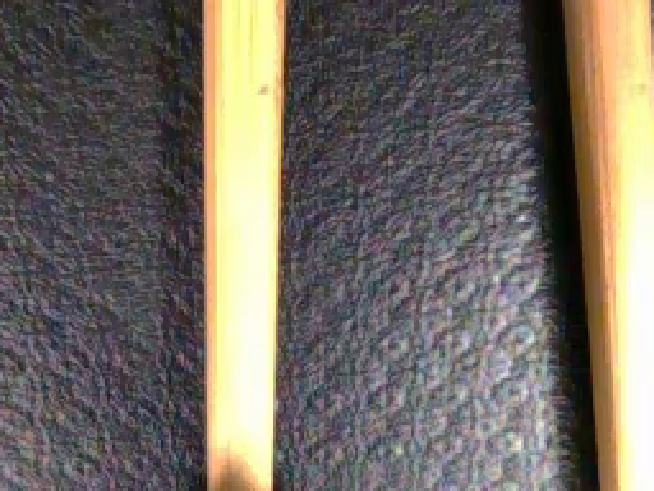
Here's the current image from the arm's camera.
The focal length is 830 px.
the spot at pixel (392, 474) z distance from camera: 9.2 centimeters.
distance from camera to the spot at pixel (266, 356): 8.4 centimeters.
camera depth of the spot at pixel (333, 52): 7.7 centimeters.
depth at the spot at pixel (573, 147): 8.2 centimeters.
